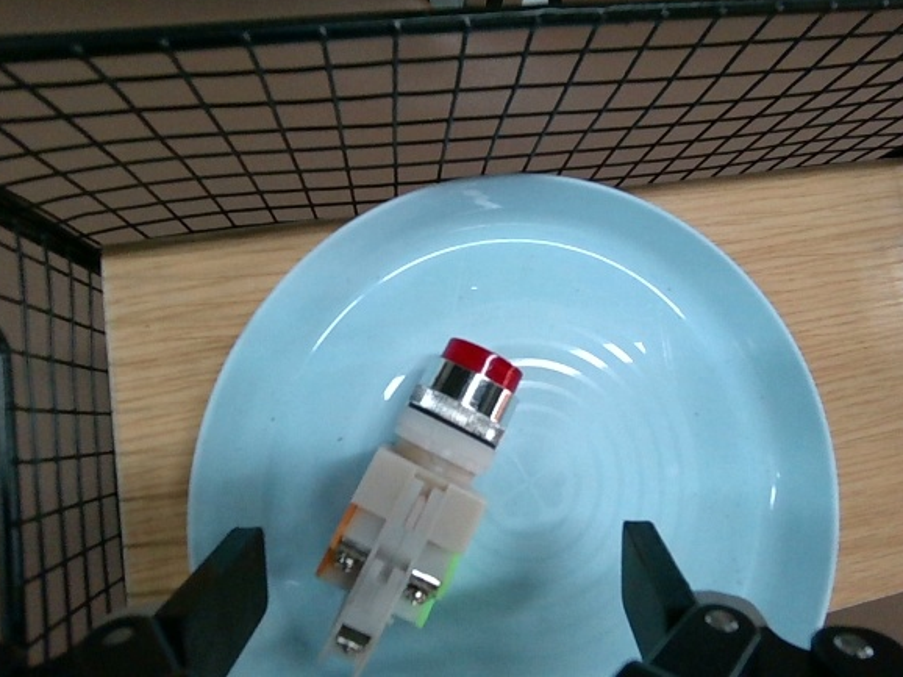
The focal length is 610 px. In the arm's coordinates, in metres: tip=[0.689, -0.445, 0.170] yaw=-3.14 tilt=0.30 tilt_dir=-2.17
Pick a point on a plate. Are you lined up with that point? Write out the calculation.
Plate: pixel (669, 410)
Spot straight below the gripper: (446, 537)
Error right in the picture ≈ 0.074 m
Error up in the picture ≈ 0.033 m
Picture right, in the arm's axes = (cos(yaw), sin(yaw)) = (cos(-3.14), sin(-3.14)) = (-1.000, -0.002)
Picture up, in the arm's axes = (-sin(yaw), cos(yaw)) = (0.002, -1.000)
Move = error right × picture right + error up × picture up = 0.074 × (-1.000, -0.002) + 0.033 × (0.002, -1.000) = (-0.074, -0.033) m
Goal = tip + move = (0.689, -0.445) + (-0.074, -0.033) = (0.615, -0.478) m
Length of the move = √((-0.074)² + (-0.033)²) = 0.081 m
Lined up (within 0.02 m)? 0.081 ≥ 0.02, so no
